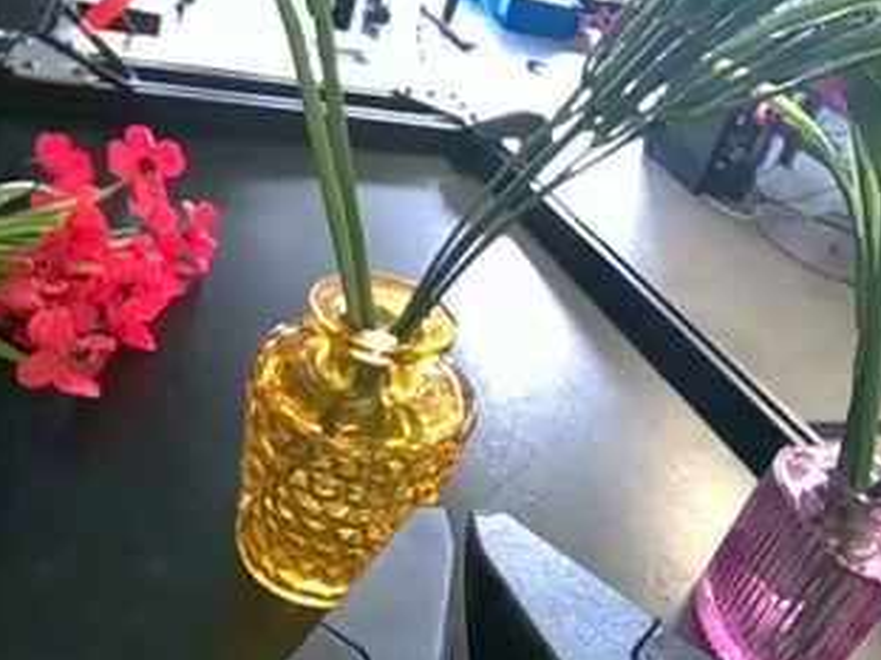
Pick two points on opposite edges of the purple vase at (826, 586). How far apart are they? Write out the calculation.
True size ≈ 5.7 cm
Edges: (733, 525), (880, 622)
Size in pixels = √((880 − 733)² + (622 − 525)²) = 176 px
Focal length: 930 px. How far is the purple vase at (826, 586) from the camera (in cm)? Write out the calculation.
Depth = focal length × true size ÷ size in pixels = 930 × 5.7 ÷ 176 = 30.1 cm
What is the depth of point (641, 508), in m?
0.398
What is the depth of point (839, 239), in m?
3.343
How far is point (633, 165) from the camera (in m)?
3.513
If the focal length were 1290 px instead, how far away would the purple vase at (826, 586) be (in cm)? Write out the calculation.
Depth = focal length × true size ÷ size in pixels = 1290 × 5.7 ÷ 176 = 41.8 cm
